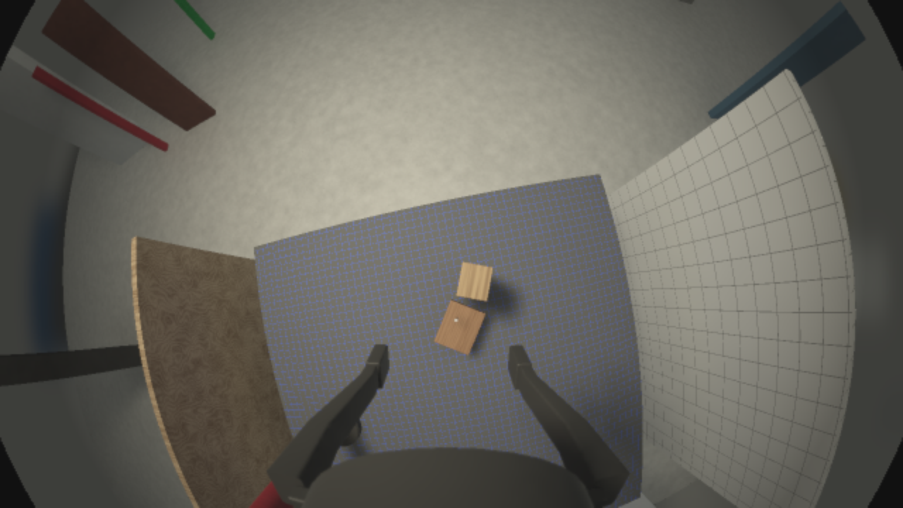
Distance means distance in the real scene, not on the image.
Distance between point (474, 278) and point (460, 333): 13.2 centimeters
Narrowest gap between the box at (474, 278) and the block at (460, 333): 1.2 centimeters
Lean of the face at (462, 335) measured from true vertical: 90°
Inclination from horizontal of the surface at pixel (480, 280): 0°
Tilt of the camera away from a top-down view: 7°
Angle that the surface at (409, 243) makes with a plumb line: 90°
